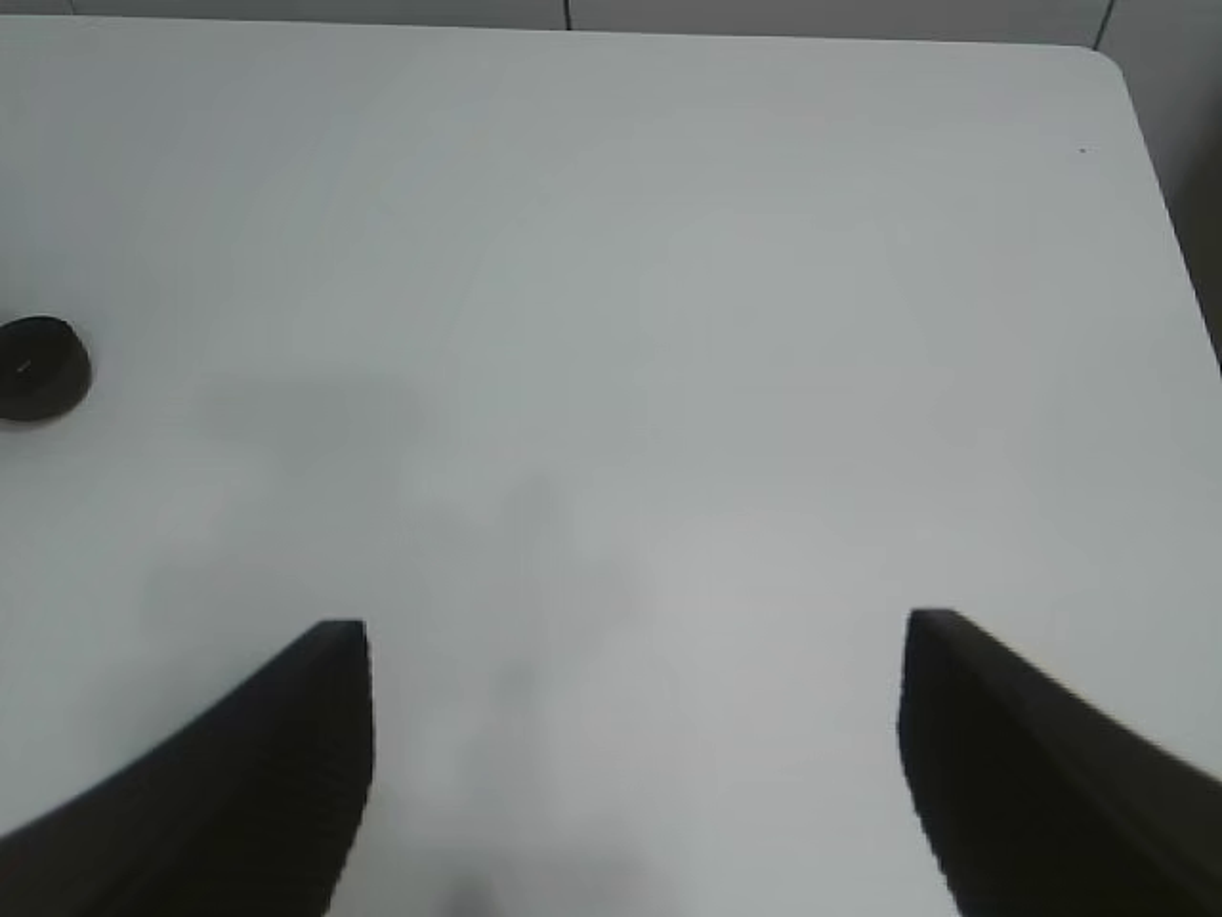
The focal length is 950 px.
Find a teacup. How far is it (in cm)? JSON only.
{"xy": [39, 369], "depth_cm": 41.7}
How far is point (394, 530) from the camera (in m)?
0.394
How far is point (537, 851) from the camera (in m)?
0.326
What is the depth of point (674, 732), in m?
0.350
